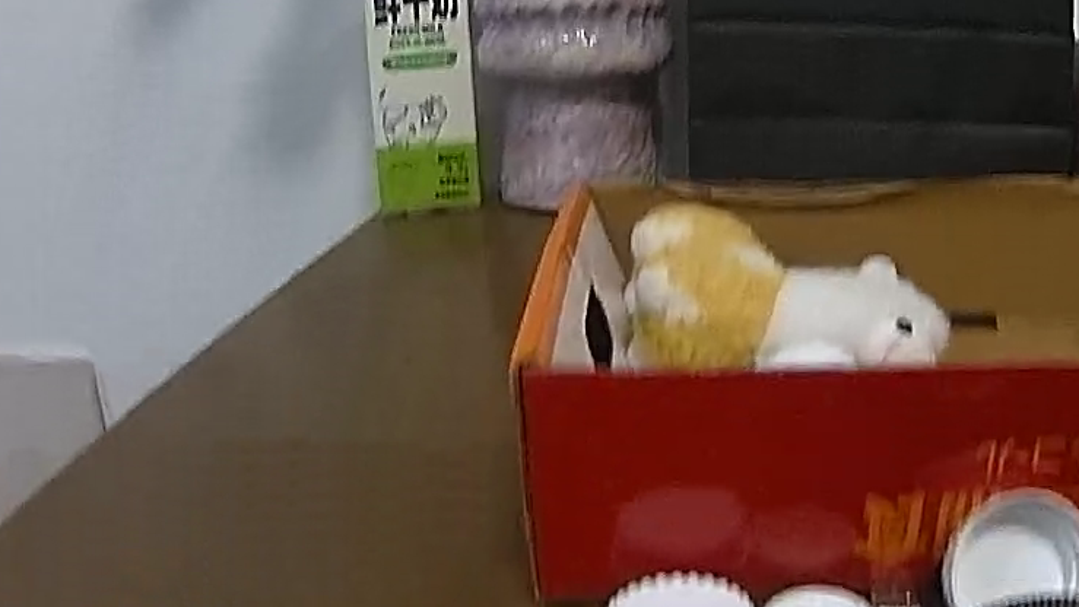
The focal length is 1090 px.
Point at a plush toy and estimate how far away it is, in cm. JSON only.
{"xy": [780, 301], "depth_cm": 40.0}
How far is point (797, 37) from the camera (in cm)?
68.4
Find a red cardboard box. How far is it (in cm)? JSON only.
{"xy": [926, 461], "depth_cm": 27.6}
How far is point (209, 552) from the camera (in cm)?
33.7
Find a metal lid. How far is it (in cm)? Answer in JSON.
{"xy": [1021, 561], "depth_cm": 27.1}
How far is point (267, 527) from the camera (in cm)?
35.1
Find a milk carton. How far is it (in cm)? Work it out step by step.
Position in the image: (422, 53)
Edge pixels: (366, 50), (471, 45)
Apparent size = √((471 - 366)² + (50 - 45)²) = 105 px
Real size ≈ 7.4 cm
Distance from the camera = focal length · real size / apparent size = 1090 · 7.4 / 105 = 76.8 cm
